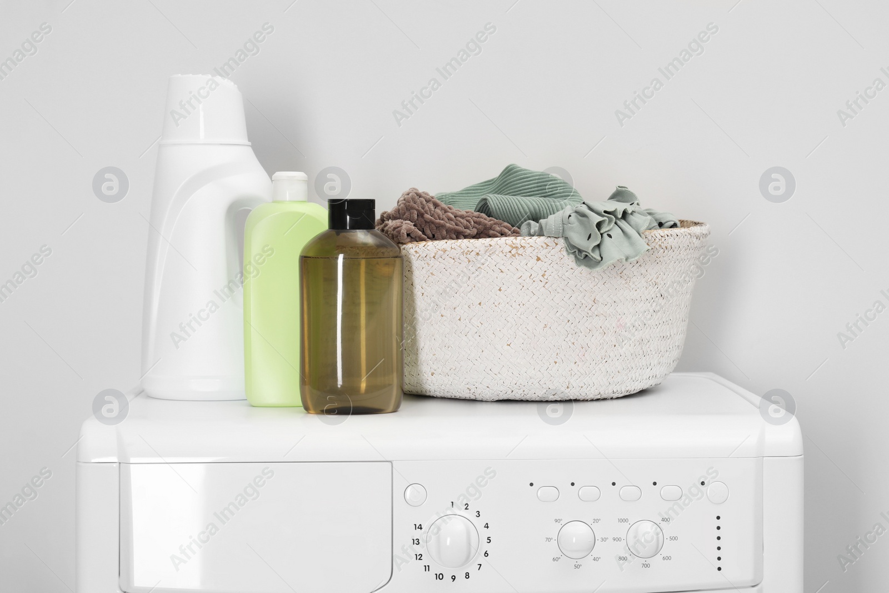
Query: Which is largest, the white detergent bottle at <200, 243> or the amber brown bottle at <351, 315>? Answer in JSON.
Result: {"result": "white detergent bottle"}
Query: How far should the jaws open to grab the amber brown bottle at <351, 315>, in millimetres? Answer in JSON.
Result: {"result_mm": 88}
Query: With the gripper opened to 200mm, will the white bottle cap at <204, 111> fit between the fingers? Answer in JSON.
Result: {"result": true}
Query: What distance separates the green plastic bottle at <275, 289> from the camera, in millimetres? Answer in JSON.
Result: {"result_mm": 871}
